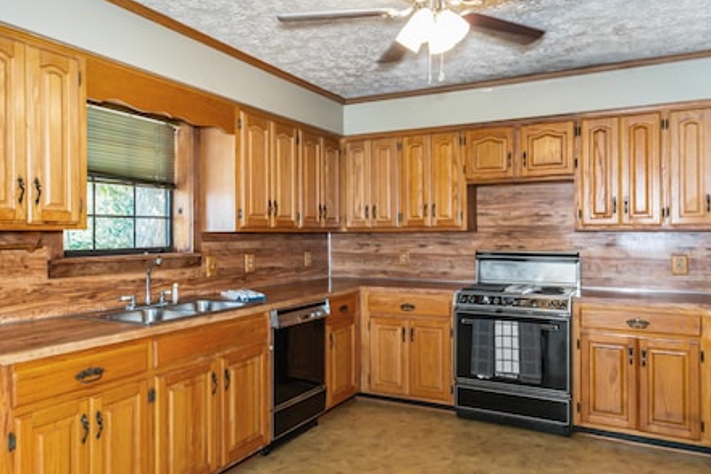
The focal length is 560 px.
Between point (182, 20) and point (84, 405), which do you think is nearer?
point (84, 405)

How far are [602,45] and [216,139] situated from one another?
8.24ft

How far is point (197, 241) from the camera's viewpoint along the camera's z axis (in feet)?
12.1

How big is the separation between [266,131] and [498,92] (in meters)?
1.78

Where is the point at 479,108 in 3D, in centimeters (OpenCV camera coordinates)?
(96, -99, 432)

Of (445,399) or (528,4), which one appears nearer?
(528,4)

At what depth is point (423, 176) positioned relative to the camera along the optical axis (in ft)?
14.8

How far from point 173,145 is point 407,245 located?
2170mm

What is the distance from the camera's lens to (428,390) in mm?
4210

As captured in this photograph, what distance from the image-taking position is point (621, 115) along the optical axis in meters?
3.84

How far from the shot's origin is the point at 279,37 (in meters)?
3.33

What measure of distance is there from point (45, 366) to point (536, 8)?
2.78m

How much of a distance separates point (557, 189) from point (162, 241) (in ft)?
9.54

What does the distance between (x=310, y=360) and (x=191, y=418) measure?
1.11 meters

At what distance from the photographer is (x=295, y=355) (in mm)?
3595

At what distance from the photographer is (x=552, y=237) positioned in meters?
4.33

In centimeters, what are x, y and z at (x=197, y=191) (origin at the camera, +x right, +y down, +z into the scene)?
(-104, -30, 369)

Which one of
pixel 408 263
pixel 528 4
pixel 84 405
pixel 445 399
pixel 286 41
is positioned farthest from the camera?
pixel 408 263

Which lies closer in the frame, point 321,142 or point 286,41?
point 286,41

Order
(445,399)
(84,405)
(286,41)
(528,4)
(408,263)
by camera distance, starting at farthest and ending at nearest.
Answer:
1. (408,263)
2. (445,399)
3. (286,41)
4. (528,4)
5. (84,405)

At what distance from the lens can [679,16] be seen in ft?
9.87

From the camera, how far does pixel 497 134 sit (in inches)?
167

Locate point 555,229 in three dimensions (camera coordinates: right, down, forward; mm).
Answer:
(1544, -57, 4321)
